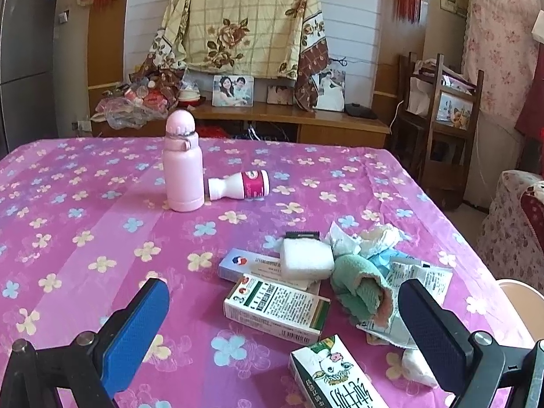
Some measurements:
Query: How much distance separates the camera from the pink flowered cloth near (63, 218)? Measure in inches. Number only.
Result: 15.1
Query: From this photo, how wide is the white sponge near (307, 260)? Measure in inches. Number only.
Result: 2.4
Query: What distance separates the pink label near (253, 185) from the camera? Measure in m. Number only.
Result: 0.479
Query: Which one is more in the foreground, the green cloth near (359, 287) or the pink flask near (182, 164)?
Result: green cloth
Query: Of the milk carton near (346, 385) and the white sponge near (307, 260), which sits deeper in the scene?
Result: white sponge
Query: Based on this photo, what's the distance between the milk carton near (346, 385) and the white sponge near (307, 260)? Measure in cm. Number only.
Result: 14.6
